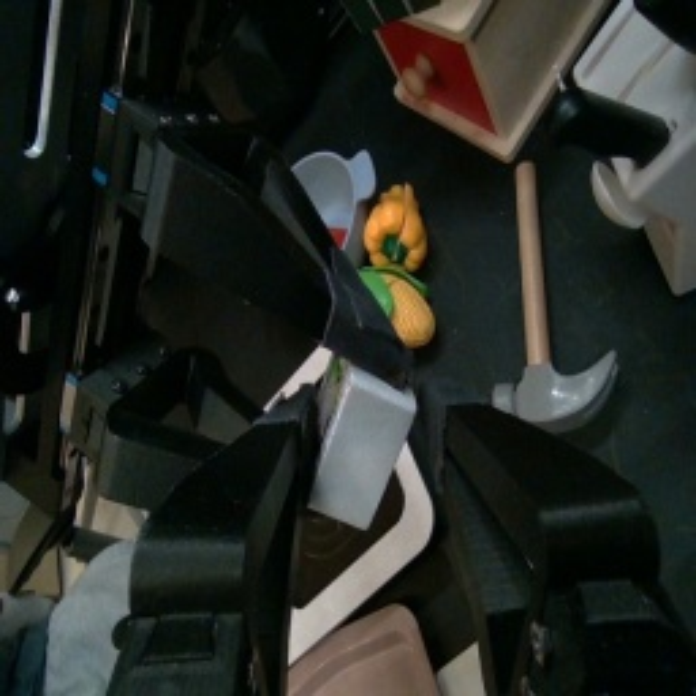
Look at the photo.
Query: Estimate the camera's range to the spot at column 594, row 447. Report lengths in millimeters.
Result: ~272 mm
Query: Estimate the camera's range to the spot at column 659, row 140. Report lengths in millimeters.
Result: ~185 mm
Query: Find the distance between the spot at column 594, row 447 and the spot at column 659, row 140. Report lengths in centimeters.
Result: ~14.7 cm
